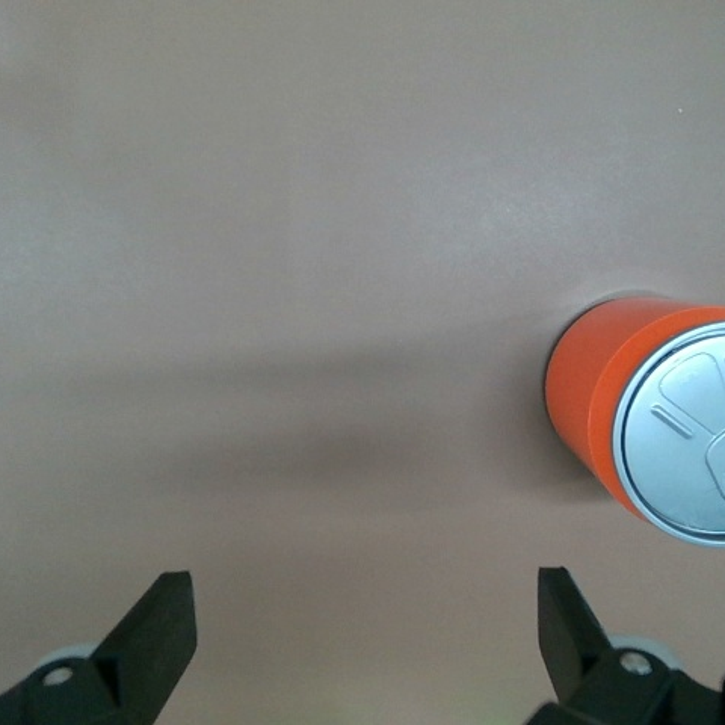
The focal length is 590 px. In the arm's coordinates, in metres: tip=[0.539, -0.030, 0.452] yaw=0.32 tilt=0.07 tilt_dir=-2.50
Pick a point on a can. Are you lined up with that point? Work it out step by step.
Can: at (701, 411)
Going straight down, the gripper lands at: (420, 360)
Gap right in the picture ≈ 0.207 m
Gap up in the picture ≈ -0.013 m
Picture right, in the arm's axes = (cos(yaw), sin(yaw)) = (cos(0.32), sin(0.32)) = (0.949, 0.315)
Picture up, in the arm's axes = (-sin(yaw), cos(yaw)) = (-0.315, 0.949)
Move = gap right × picture right + gap up × picture up = 0.207 × (0.949, 0.315) + (-0.013) × (-0.315, 0.949) = (0.201, 0.053) m
Goal = tip + move = (0.539, -0.030) + (0.201, 0.053) = (0.740, 0.023) m
Distance to move = √(0.201² + 0.053²) = 0.208 m
Lined up (within 0.02 m)? 0.208 ≥ 0.02, so no
